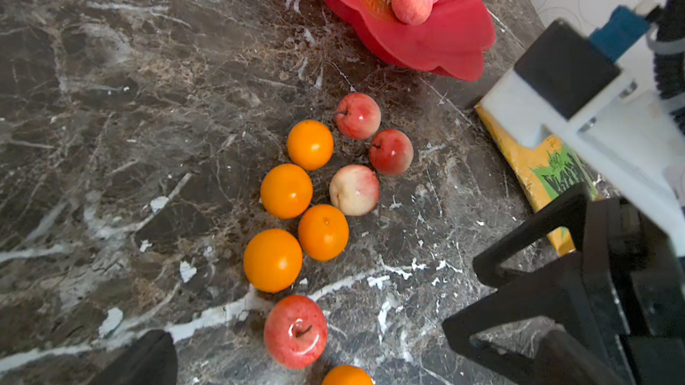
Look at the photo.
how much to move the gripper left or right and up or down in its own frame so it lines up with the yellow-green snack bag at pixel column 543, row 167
Right by 21.7 cm, down by 12.8 cm
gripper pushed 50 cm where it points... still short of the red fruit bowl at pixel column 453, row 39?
No
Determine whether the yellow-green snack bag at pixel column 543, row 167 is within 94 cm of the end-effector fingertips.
Yes
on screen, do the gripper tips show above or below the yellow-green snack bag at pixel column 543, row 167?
Below
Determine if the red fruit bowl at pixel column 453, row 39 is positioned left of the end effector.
No
